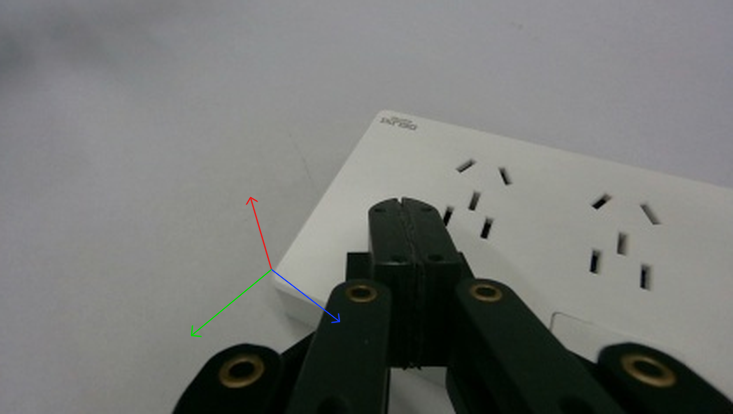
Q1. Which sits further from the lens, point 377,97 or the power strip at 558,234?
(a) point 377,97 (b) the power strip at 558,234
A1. (a) point 377,97

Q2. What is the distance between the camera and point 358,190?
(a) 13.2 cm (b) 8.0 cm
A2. (a) 13.2 cm

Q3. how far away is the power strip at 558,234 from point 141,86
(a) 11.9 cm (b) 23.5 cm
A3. (b) 23.5 cm

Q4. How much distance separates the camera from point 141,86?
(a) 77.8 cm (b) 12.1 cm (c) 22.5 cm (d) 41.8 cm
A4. (c) 22.5 cm

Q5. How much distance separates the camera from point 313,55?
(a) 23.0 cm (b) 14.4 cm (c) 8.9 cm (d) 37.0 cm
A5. (a) 23.0 cm

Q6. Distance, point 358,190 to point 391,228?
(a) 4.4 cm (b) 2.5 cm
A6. (a) 4.4 cm

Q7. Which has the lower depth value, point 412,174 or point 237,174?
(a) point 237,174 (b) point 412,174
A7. (b) point 412,174

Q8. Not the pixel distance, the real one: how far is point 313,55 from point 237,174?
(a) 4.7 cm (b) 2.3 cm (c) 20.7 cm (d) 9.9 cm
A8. (d) 9.9 cm

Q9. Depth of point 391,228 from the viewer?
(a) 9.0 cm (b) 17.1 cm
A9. (a) 9.0 cm

